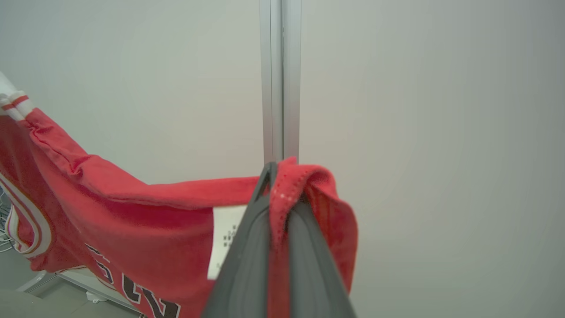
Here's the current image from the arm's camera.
Question: Find a metal post and give the pixel.
Answer: (277, 79)

